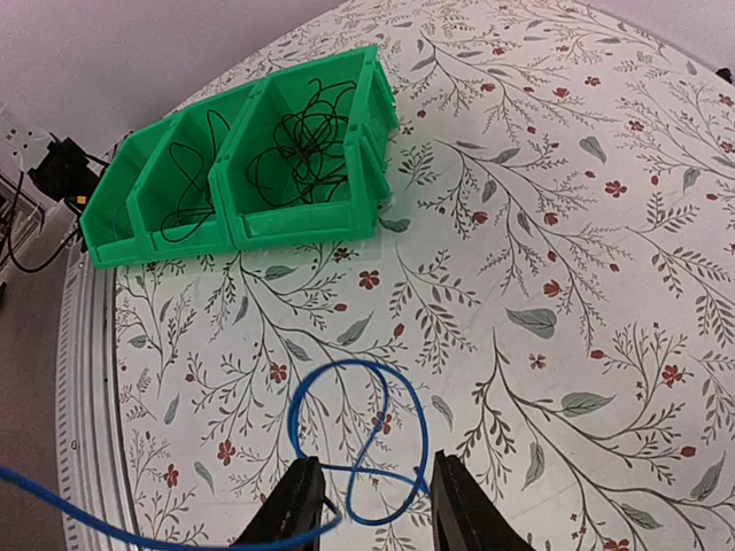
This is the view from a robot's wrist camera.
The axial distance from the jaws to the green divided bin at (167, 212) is 0.298 metres.
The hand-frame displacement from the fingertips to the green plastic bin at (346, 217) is 0.017 metres to the left, 0.006 metres up and 0.201 metres forward.
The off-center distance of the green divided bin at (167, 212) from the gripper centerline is 0.211 metres to the left.
